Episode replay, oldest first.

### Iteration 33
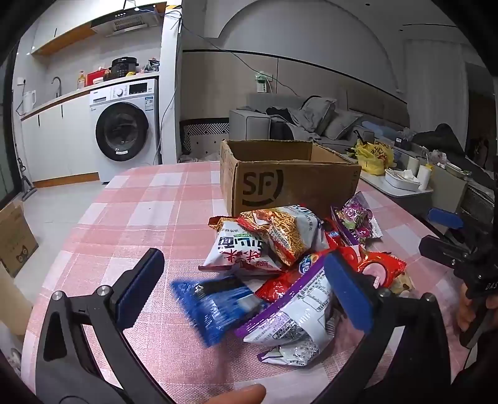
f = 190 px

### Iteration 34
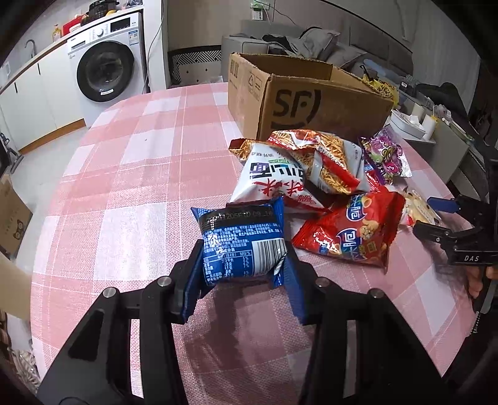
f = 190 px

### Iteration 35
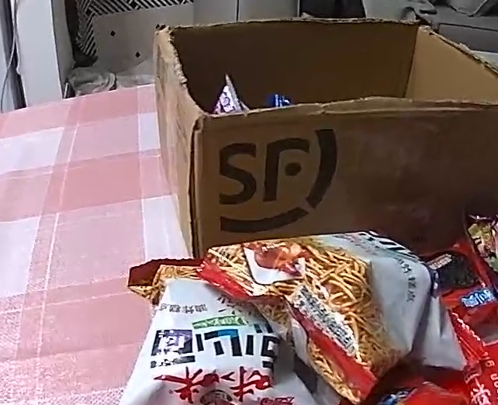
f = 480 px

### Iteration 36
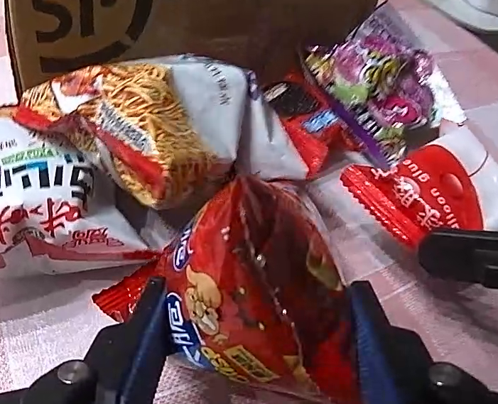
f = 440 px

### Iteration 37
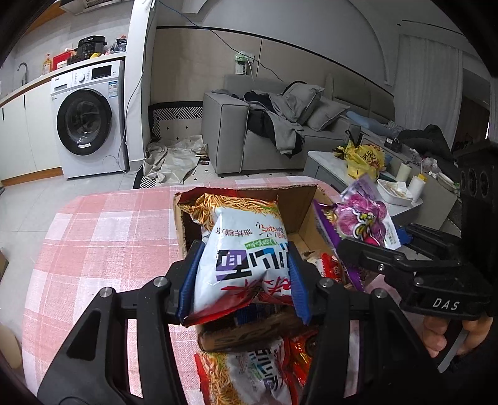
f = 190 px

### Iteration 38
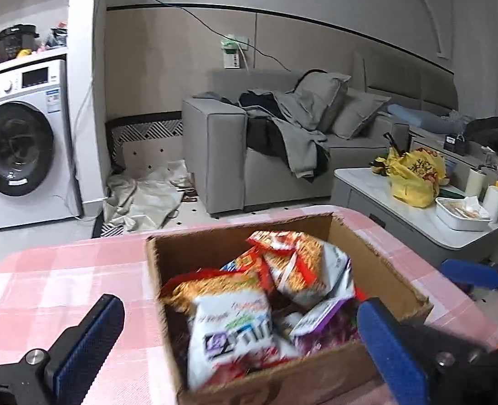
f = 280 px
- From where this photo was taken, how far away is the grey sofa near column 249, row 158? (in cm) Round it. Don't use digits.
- One hundred forty-eight centimetres.
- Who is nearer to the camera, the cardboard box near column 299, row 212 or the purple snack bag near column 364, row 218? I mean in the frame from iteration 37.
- The purple snack bag.
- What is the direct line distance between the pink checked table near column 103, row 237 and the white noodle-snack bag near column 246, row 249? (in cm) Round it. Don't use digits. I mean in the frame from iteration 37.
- Thirty-two centimetres.
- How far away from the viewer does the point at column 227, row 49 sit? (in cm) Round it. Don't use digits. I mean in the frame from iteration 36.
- Twenty-five centimetres.
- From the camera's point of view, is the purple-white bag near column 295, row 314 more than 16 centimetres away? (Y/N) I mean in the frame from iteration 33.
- N.
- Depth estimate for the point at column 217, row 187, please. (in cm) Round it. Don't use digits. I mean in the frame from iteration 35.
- Twenty-four centimetres.
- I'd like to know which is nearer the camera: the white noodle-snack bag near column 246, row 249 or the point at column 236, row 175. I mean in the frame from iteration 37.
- The white noodle-snack bag near column 246, row 249.
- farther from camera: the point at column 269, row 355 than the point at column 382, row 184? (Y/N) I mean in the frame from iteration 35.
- N.
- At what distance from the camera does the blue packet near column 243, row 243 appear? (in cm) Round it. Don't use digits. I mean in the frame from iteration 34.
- Twelve centimetres.
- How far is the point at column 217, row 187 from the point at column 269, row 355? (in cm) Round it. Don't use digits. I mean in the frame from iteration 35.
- Nine centimetres.
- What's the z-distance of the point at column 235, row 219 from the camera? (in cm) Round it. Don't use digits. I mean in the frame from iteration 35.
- Twenty-five centimetres.
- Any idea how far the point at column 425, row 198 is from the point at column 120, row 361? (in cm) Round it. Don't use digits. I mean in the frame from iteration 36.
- Fourteen centimetres.
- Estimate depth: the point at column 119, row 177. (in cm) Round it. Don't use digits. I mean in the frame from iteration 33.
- Fifty-one centimetres.
